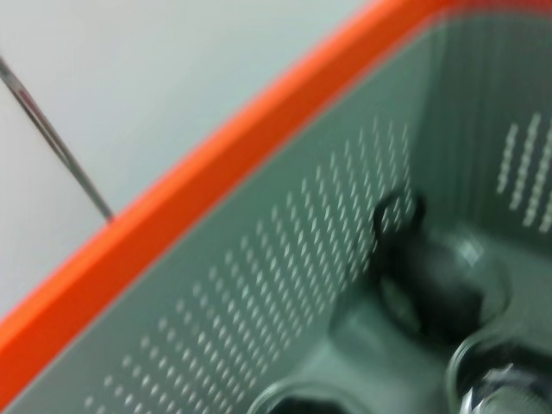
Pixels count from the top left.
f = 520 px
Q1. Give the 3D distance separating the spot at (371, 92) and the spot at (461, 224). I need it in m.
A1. ~0.156 meters

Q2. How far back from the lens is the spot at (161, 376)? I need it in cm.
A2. ~24.5 centimeters

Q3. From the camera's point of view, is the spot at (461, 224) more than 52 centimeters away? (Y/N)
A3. N

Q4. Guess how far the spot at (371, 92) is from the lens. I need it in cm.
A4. ~25.3 centimeters

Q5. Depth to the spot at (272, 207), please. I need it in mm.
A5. ~245 millimeters

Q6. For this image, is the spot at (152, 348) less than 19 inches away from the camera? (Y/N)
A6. Y

